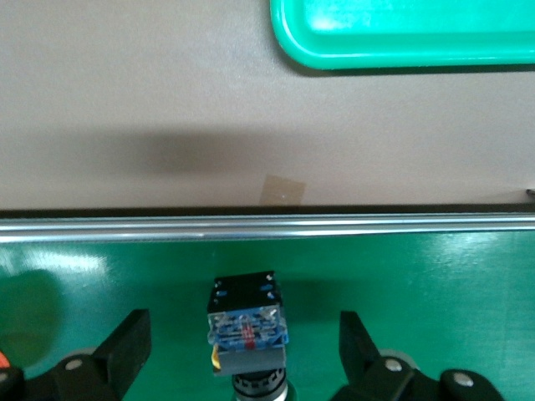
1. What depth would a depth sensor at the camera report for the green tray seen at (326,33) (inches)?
roughly 7.8 inches
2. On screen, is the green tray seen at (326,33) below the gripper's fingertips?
no
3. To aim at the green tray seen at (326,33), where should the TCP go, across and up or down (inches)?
1.8 inches right; 6.2 inches up
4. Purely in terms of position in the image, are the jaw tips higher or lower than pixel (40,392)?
higher
